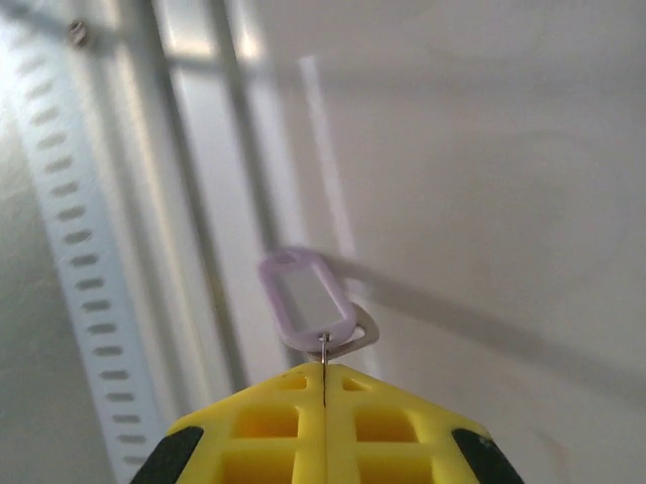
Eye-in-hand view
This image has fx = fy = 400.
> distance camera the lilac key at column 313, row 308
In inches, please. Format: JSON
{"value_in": 5.1}
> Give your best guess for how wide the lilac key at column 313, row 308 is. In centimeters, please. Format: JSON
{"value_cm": 2.4}
